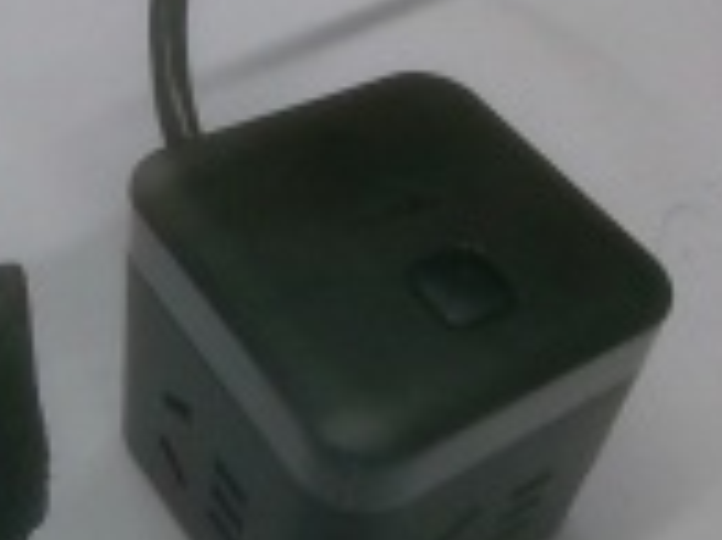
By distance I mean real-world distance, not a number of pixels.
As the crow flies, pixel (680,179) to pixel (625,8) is 6.8 cm.
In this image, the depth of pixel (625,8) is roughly 32.2 cm.
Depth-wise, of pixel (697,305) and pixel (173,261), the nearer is pixel (173,261).
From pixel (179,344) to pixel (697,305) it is 12.5 cm.
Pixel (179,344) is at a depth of 16.5 cm.
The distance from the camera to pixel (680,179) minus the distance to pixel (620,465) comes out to 6.1 cm.
